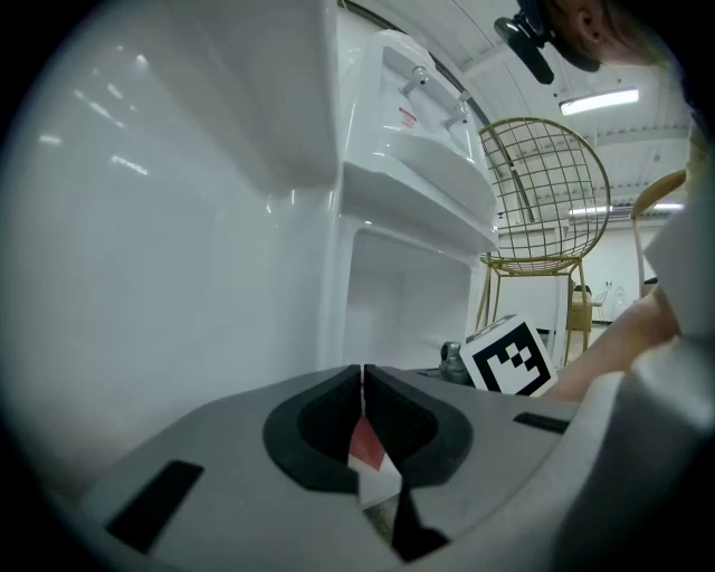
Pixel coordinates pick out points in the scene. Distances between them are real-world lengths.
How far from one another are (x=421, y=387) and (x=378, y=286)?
0.291 m

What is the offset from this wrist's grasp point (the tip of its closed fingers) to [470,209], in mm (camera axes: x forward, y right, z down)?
(70, 133, -148)

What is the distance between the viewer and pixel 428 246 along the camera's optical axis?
210 mm

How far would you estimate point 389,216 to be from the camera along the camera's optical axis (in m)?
0.174

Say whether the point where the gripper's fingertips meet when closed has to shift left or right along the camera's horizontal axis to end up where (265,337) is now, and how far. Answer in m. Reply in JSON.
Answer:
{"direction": "left", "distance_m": 0.061}

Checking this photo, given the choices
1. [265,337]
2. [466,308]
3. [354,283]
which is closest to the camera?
[265,337]

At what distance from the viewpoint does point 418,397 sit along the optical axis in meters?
0.066

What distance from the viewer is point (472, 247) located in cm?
24.6

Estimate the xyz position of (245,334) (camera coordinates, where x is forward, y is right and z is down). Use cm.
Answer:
(7.7, -6.0, 2.7)

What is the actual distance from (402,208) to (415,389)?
160 mm

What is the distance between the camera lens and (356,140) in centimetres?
11.5

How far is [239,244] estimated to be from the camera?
70mm

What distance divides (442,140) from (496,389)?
8.48 inches

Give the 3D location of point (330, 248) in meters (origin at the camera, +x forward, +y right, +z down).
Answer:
(0.106, -0.019, -0.023)

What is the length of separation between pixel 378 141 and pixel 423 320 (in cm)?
31.9

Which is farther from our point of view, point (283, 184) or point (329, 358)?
point (329, 358)

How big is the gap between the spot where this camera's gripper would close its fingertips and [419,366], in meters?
0.287

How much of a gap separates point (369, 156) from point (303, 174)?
0.062 metres

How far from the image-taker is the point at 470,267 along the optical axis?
264 millimetres

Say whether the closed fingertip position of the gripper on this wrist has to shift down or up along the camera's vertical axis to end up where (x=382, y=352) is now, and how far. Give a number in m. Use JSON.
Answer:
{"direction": "down", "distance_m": 0.106}

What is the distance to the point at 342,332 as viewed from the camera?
0.500 feet

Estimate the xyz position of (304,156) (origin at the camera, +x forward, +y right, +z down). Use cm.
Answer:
(7.8, -3.0, -7.0)

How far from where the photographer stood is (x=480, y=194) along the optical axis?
0.165 m

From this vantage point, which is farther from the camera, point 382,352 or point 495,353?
point 382,352

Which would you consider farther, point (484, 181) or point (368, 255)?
point (368, 255)

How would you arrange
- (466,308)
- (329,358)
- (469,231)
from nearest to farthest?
(329,358), (469,231), (466,308)
